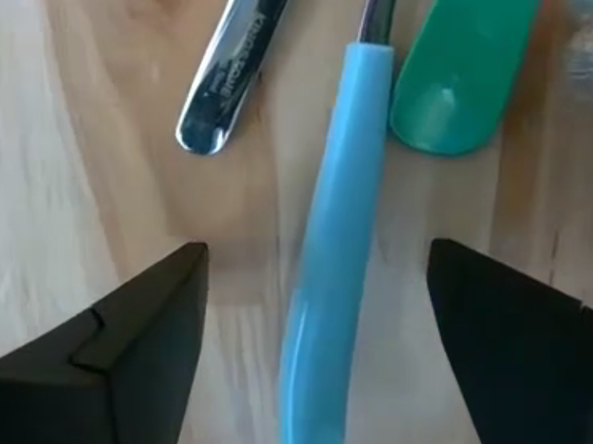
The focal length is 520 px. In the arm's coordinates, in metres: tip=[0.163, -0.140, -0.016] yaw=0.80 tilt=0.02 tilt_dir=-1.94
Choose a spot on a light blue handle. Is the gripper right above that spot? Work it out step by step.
Light blue handle: pixel (341, 219)
Spot straight below the gripper: (320, 261)
Offset right in the picture ≈ 0.003 m
Offset up in the picture ≈ 0.014 m
Picture right, in the arm's axes = (cos(yaw), sin(yaw)) = (cos(0.80), sin(0.80)) = (0.697, 0.717)
Picture up, in the arm's axes = (-sin(yaw), cos(yaw)) = (-0.717, 0.697)
Move = offset right × picture right + offset up × picture up = 0.003 × (0.697, 0.717) + 0.014 × (-0.717, 0.697) = (-0.008, 0.012) m
Goal = tip + move = (0.163, -0.140) + (-0.008, 0.012) = (0.155, -0.128) m
Length of the move = √((-0.008)² + 0.012²) = 0.014 m
Lined up (within 0.02 m)? 0.014 < 0.02, so yes
